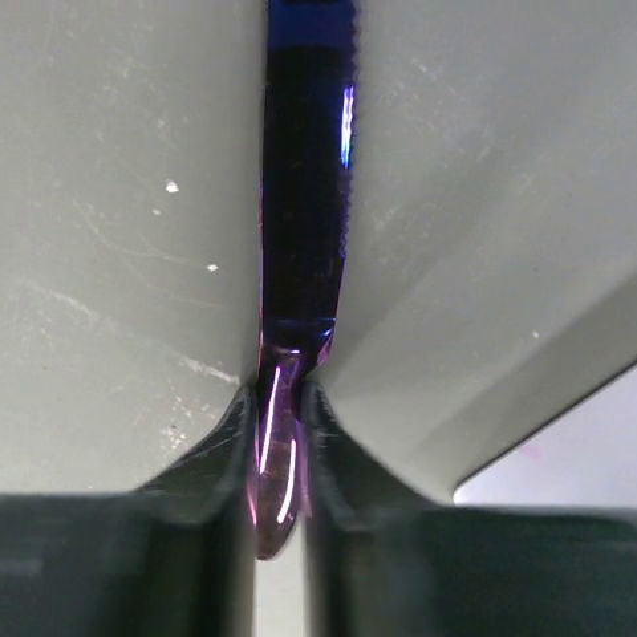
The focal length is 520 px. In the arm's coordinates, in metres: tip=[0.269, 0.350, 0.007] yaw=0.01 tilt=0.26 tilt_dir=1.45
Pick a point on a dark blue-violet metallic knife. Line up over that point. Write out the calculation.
Dark blue-violet metallic knife: at (309, 102)
Spot straight below the gripper: (282, 393)
Error right in the picture ≈ 0.004 m
Error up in the picture ≈ 0.080 m
Picture right, in the arm's axes = (cos(yaw), sin(yaw)) = (cos(0.01), sin(0.01)) = (1.000, 0.010)
Picture up, in the arm's axes = (-sin(yaw), cos(yaw)) = (-0.010, 1.000)
Move = error right × picture right + error up × picture up = 0.004 × (1.000, 0.010) + 0.080 × (-0.010, 1.000) = (0.003, 0.080) m
Goal = tip + move = (0.269, 0.350) + (0.003, 0.080) = (0.272, 0.430) m
Length of the move = √(0.003² + 0.080²) = 0.080 m
Lined up before the move (within 0.02 m)? 0.080 ≥ 0.02, so no
